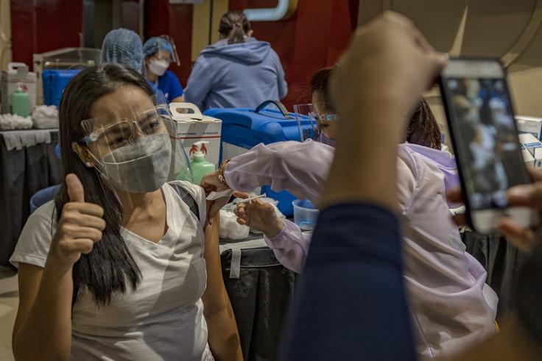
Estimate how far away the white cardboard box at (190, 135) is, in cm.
208.0
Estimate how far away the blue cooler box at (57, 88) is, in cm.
402.7
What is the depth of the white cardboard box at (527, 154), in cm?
254.3
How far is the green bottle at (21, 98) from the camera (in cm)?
362.3
